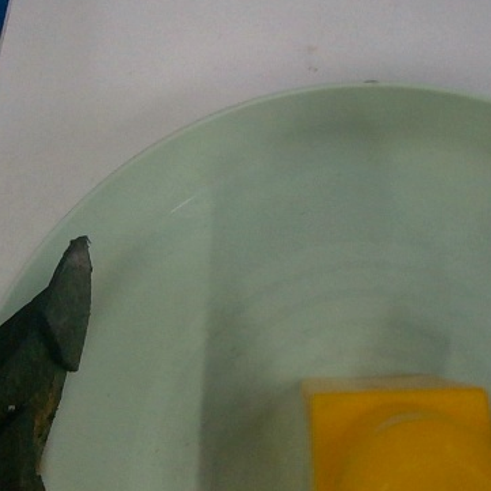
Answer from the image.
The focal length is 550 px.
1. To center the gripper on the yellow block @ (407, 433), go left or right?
Right.
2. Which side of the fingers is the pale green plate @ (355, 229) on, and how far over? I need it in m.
Right: 0.015 m.
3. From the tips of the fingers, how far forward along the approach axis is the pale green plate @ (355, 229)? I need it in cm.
3.8 cm.
